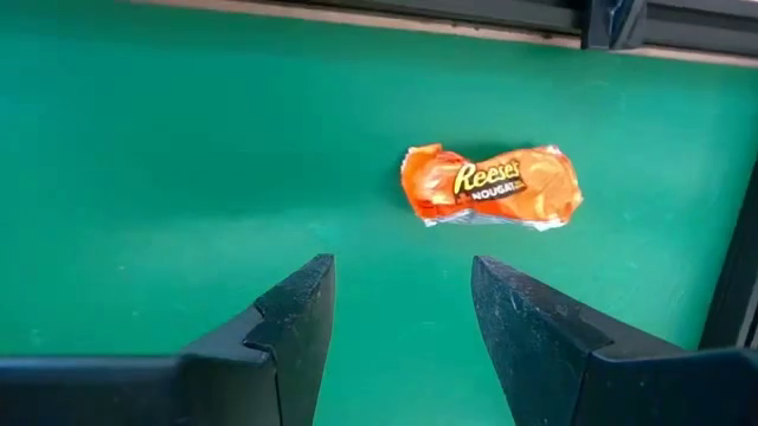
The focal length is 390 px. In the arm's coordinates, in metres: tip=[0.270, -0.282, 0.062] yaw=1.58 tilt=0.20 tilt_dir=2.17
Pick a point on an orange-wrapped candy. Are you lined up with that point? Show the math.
Orange-wrapped candy: pixel (516, 188)
Going straight down, the gripper lands at: (376, 220)
Error right in the picture ≈ 0.053 m
Error up in the picture ≈ 0.017 m
Picture right, in the arm's axes = (cos(yaw), sin(yaw)) = (cos(1.58), sin(1.58)) = (-0.009, 1.000)
Picture up, in the arm's axes = (-sin(yaw), cos(yaw)) = (-1.000, -0.009)
Move = error right × picture right + error up × picture up = 0.053 × (-0.009, 1.000) + 0.017 × (-1.000, -0.009) = (-0.017, 0.053) m
New position = tip + move = (0.270, -0.282) + (-0.017, 0.053) = (0.253, -0.229) m
Distance to move = √((-0.017)² + 0.053²) = 0.056 m
Lined up (within 0.02 m)? 0.056 ≥ 0.02, so no
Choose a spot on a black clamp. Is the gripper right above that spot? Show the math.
Black clamp: pixel (620, 30)
Going straight down, the gripper lands at: (376, 220)
Error right in the picture ≈ 0.089 m
Error up in the picture ≈ 0.076 m
Picture right, in the arm's axes = (cos(yaw), sin(yaw)) = (cos(1.58), sin(1.58)) = (-0.009, 1.000)
Picture up, in the arm's axes = (-sin(yaw), cos(yaw)) = (-1.000, -0.009)
Move = error right × picture right + error up × picture up = 0.089 × (-0.009, 1.000) + 0.076 × (-1.000, -0.009) = (-0.077, 0.088) m
New position = tip + move = (0.270, -0.282) + (-0.077, 0.088) = (0.193, -0.194) m
Distance to move = √((-0.077)² + 0.088²) = 0.117 m
Lined up (within 0.02 m)? 0.117 ≥ 0.02, so no
